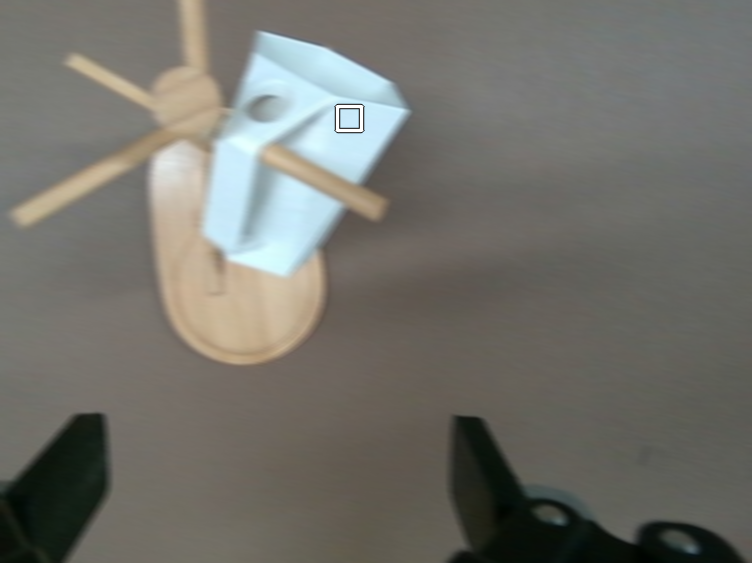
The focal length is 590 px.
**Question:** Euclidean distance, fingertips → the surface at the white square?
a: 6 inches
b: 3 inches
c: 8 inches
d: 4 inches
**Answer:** a

